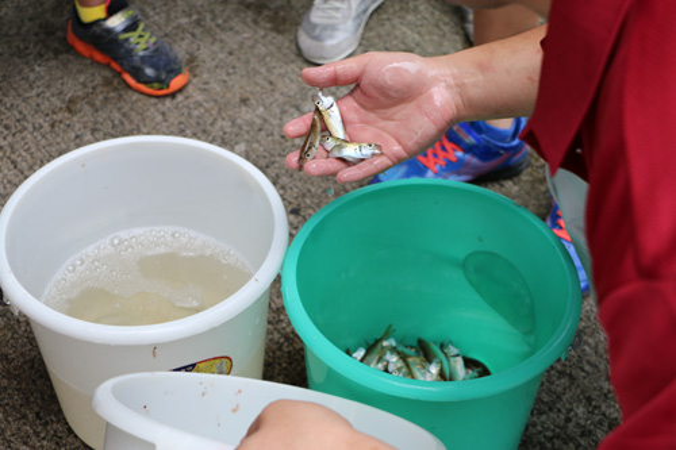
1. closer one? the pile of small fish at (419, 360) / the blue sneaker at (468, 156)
The pile of small fish is the nearer one.
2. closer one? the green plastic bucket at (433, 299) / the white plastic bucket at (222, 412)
The white plastic bucket is the nearer one.
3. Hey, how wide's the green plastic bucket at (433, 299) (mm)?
283 mm or so.
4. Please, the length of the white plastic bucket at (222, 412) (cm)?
Roughly 28.3 cm.
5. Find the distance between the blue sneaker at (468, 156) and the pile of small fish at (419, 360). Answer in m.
They're about 0.326 m apart.
